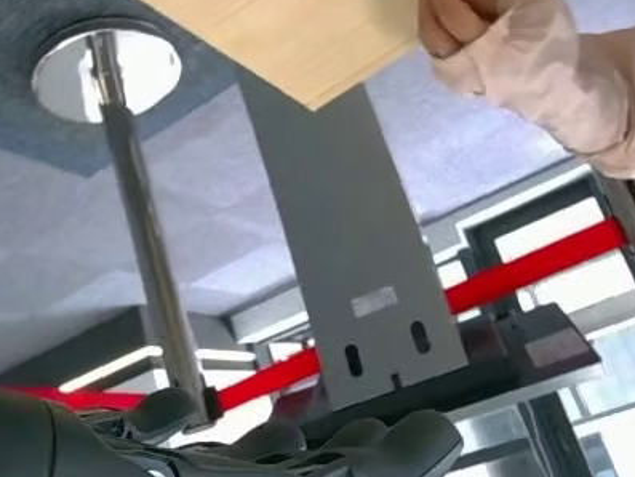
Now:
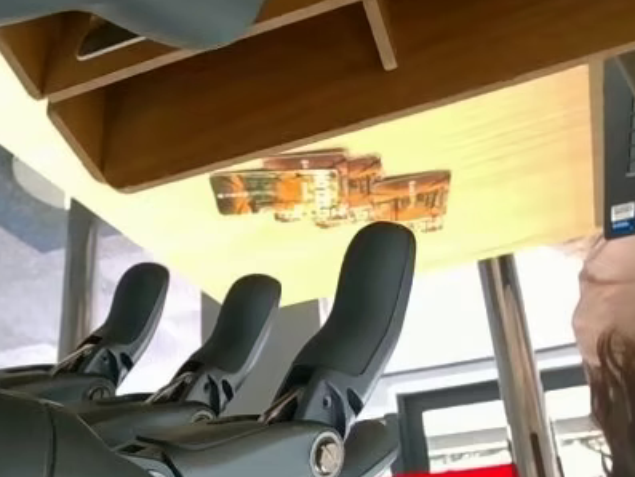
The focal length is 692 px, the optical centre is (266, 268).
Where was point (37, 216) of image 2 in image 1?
[72, 140]
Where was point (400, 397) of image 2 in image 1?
[468, 232]
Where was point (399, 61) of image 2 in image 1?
out of view
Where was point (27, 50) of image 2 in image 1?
out of view
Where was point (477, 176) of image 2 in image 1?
out of view
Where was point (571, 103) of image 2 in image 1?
out of view
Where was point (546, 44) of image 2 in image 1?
out of view
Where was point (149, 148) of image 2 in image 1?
out of view
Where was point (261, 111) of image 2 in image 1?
out of view
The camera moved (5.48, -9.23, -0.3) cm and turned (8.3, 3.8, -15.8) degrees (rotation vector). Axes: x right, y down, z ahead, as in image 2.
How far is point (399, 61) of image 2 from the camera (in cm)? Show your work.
Match in image 1: out of view, so can't triangulate
Estimated depth: about 19.6 cm
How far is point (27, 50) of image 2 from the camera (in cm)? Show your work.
Match in image 1: out of view, so can't triangulate
Estimated depth: about 20.6 cm
